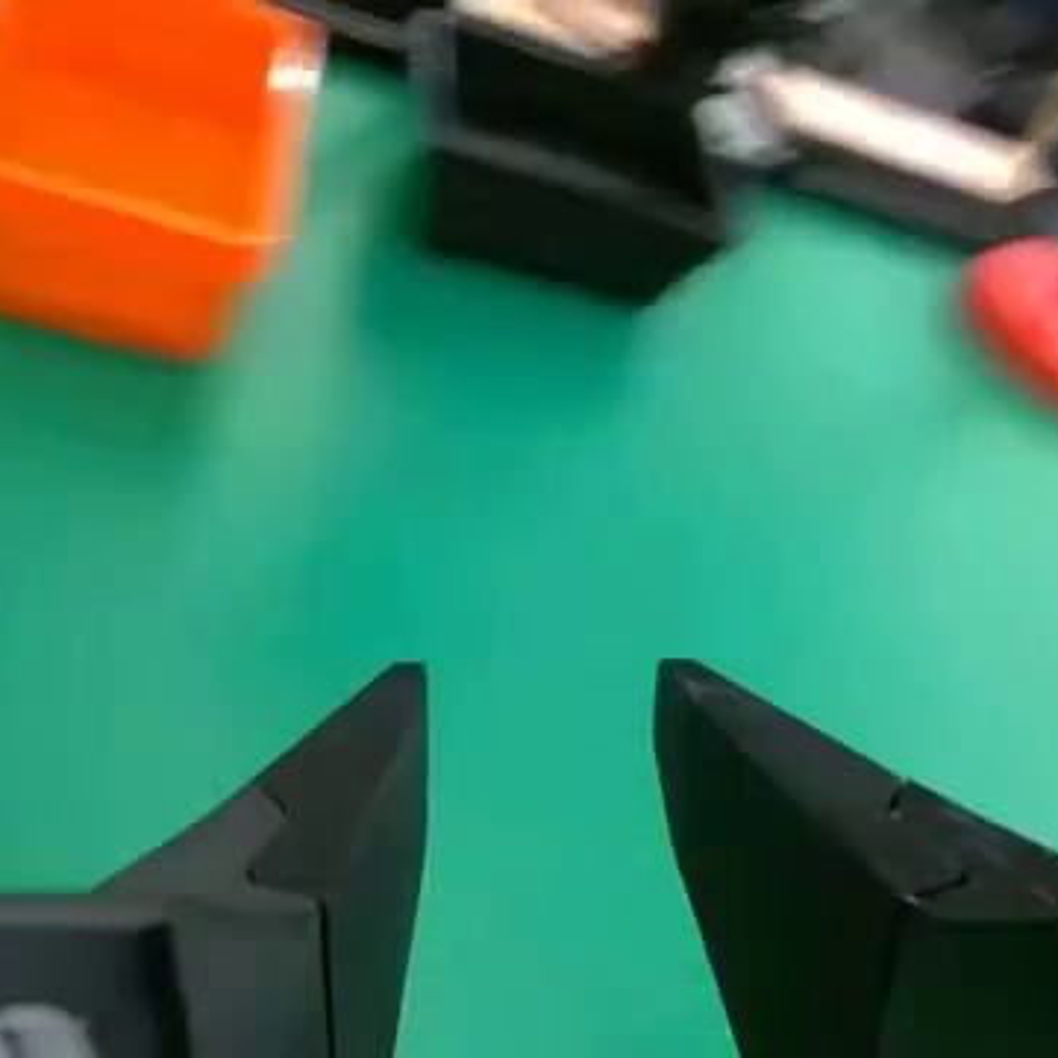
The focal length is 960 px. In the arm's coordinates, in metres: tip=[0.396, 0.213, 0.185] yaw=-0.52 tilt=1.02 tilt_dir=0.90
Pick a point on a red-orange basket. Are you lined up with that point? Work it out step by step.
Red-orange basket: pixel (95, 130)
Going straight down, the gripper lands at: (334, 1006)
Error right in the picture: about -0.129 m
Error up in the picture: about 0.333 m
Picture right, in the arm's axes = (cos(yaw), sin(yaw)) = (cos(-0.52), sin(-0.52)) = (0.868, -0.497)
Picture up, in the arm's axes = (-sin(yaw), cos(yaw)) = (0.497, 0.868)
Move = error right * picture right + error up * picture up = -0.129 * (0.868, -0.497) + 0.333 * (0.497, 0.868) = (0.054, 0.353) m
Goal = tip + move = (0.396, 0.213) + (0.054, 0.353) = (0.450, 0.566) m
Distance to move = sqrt(0.054^2 + 0.353^2) = 0.357 m
Lined up (within 0.02 m)? 0.357 >= 0.02, so no
